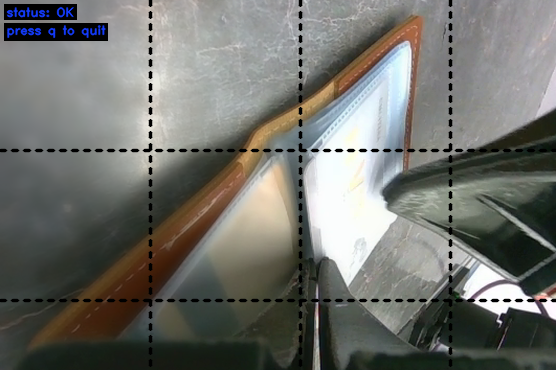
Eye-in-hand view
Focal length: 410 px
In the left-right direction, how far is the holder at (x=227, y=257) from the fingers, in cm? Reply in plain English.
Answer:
To line the gripper up with the holder at (x=227, y=257), it needs to move 2.2 centimetres to the left.
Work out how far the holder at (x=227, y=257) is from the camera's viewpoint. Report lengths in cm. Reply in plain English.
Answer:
Along the camera's viewing axis, the holder at (x=227, y=257) is 10.3 centimetres out.
